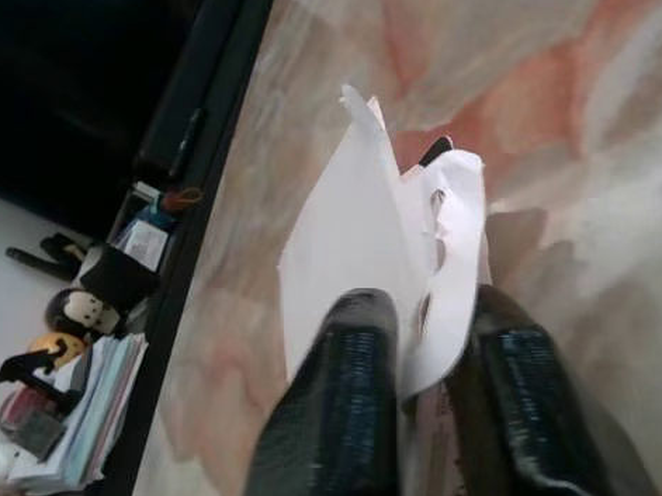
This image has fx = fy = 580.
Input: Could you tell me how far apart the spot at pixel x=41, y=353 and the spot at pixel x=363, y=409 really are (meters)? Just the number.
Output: 0.960
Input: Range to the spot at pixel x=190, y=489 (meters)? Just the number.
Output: 0.240
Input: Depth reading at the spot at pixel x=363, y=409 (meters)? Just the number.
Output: 0.064
